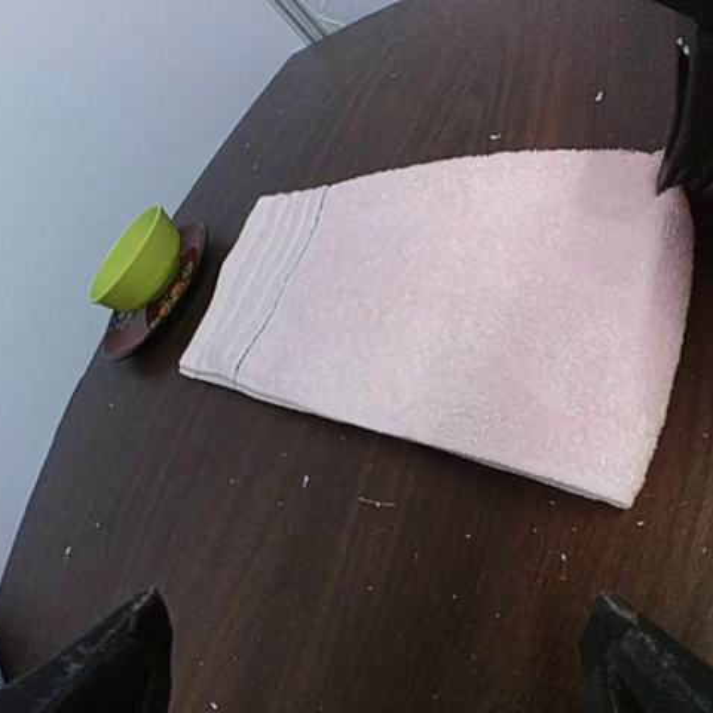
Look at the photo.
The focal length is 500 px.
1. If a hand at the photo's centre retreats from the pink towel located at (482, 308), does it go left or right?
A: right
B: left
B
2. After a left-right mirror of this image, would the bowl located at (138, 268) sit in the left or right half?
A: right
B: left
A
